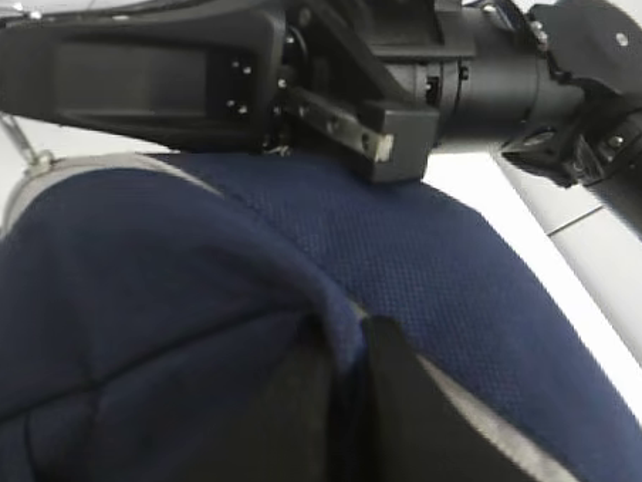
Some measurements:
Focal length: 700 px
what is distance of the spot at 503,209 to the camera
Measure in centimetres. approximately 73.3 centimeters
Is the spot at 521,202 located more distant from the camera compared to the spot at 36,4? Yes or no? yes
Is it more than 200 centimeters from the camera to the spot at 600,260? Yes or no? no
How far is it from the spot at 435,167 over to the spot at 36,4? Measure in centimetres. approximately 39.3 centimeters
